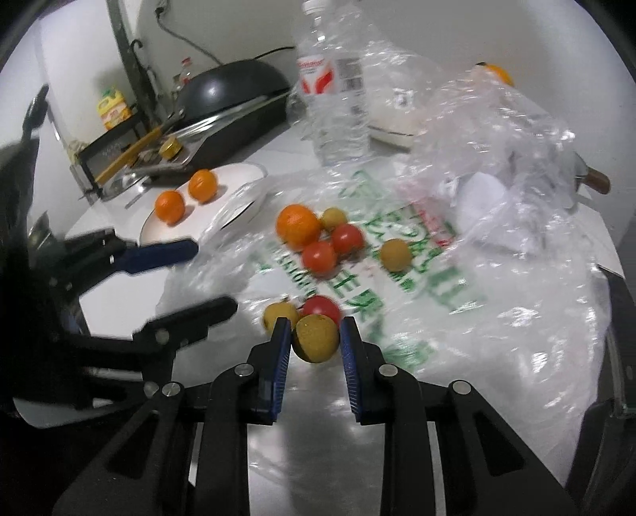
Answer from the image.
* **sensor-to-black stove @ (223, 130) distance:** 13.5 in.
* **distance from camera to the spot at pixel (519, 314):** 4.1 in.
* **the spot at pixel (245, 145) → the black stove @ (223, 130) length:** 4.1 in.
* **the spot at pixel (136, 272) depth estimate:** 5.0 in.
* **the spot at pixel (229, 89) behind the spot at pixel (314, 242) (depth):** 7.8 in.
* **depth of the spot at pixel (248, 309):** 7.3 in.
* **depth reading for the spot at pixel (211, 232):** 7.6 in.
